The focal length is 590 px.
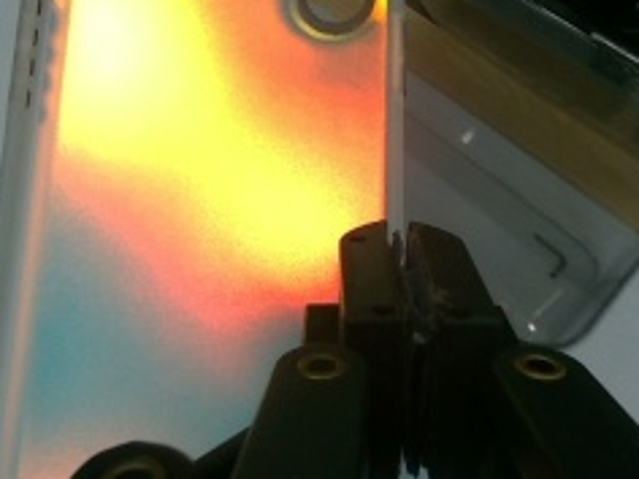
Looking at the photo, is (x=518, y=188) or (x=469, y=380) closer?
(x=469, y=380)

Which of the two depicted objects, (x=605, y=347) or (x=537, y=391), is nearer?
(x=537, y=391)

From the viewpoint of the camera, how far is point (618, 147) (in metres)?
0.29

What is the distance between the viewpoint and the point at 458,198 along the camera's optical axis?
0.33 m

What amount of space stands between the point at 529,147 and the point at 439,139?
0.06 m

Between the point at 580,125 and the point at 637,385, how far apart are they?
0.13 metres

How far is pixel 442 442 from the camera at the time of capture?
7.8 centimetres

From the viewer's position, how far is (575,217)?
1.109ft

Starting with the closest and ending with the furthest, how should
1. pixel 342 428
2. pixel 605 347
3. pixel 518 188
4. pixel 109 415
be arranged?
1. pixel 342 428
2. pixel 109 415
3. pixel 605 347
4. pixel 518 188

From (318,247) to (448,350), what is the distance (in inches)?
2.50

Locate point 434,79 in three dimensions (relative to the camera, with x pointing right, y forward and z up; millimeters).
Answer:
(75, 382, 104)

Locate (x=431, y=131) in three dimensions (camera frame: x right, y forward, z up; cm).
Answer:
(7.0, 36.5, 6.7)

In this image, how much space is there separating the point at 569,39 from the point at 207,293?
0.23m

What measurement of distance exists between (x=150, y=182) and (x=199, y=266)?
0.94 inches

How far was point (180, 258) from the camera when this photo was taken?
0.13 m

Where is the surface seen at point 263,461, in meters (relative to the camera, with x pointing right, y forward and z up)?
(-0.005, 0.056, -0.021)

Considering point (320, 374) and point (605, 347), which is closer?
point (320, 374)

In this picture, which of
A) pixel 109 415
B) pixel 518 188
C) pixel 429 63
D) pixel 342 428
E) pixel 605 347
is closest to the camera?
pixel 342 428

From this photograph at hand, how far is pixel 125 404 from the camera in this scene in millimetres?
121

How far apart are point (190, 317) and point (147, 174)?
3.6 cm

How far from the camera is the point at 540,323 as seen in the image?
287 millimetres

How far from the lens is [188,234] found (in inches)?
5.33

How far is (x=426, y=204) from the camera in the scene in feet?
1.06
